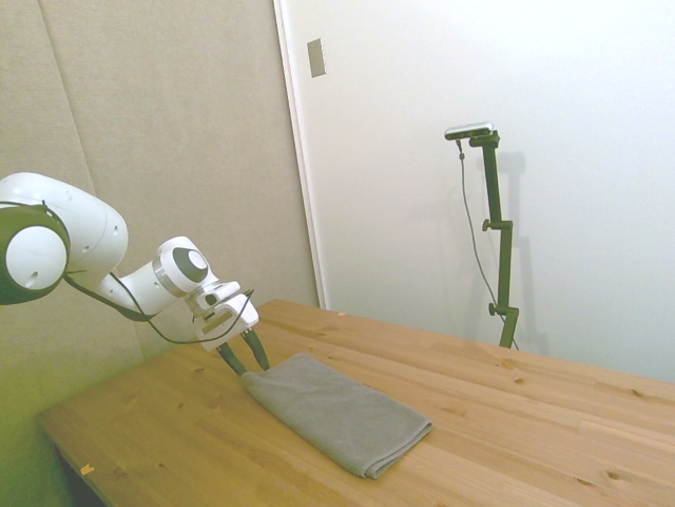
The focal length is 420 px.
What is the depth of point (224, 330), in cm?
91.7
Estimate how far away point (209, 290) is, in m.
0.900
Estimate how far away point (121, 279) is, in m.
0.810
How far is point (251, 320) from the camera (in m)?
0.870
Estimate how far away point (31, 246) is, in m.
0.437
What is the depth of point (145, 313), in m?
0.822
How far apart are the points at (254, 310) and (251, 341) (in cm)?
7.1
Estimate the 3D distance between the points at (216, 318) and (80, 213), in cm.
41.4
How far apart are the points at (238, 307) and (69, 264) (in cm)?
33.6
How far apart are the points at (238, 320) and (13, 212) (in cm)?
49.5
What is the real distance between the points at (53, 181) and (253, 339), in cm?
49.0
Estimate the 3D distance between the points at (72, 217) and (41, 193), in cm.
4.5
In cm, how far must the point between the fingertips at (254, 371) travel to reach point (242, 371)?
4.1
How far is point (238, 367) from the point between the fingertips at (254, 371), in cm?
4.7
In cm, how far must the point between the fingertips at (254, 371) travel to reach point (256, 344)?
7.6
